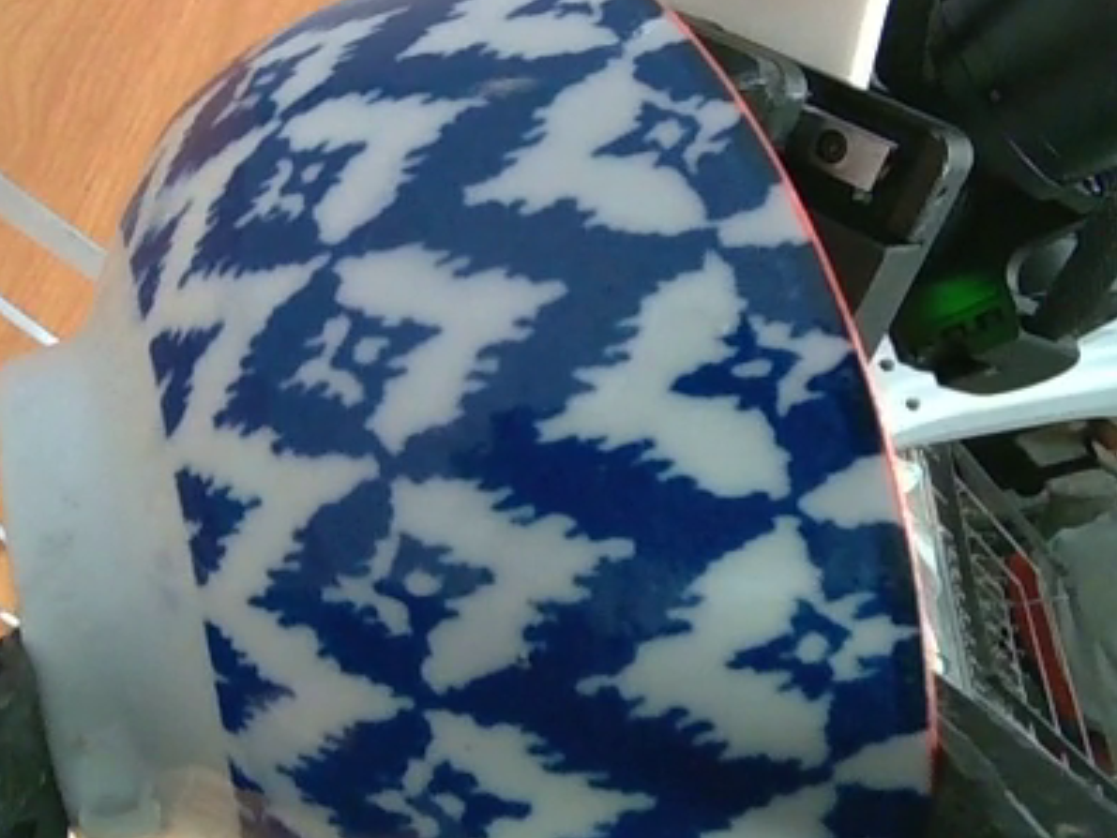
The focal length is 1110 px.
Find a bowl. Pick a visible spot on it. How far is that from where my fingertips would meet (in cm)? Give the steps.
Where the fingertips would meet: pixel (451, 707), depth ≈ 9.5 cm
Bowl: pixel (510, 493), depth ≈ 7.2 cm
Ahead = object depth - fingertip depth = 7.2 - 9.5 = -2.3 cm
Right of the fingertips ≈ 0.4 cm
Down from the fingertips ≈ -2.2 cm
Distance = sqrt(ahead^2 + right^2 + down^2) = sqrt((-2.3)^2 + 0.4^2 + (-2.2)^2) = 3.2 cm
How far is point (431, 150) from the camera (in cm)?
8.2
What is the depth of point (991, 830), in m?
0.065
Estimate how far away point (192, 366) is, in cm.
8.5
